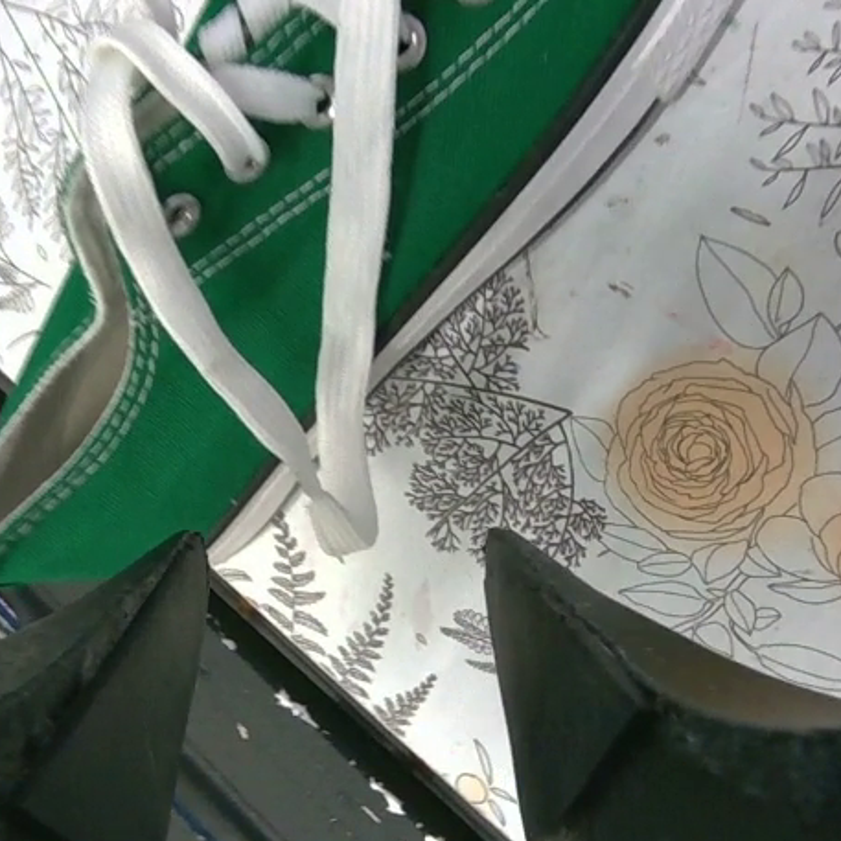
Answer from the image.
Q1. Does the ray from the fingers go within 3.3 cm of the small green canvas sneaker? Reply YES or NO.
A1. NO

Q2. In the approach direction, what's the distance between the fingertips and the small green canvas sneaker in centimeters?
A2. around 5.3 cm

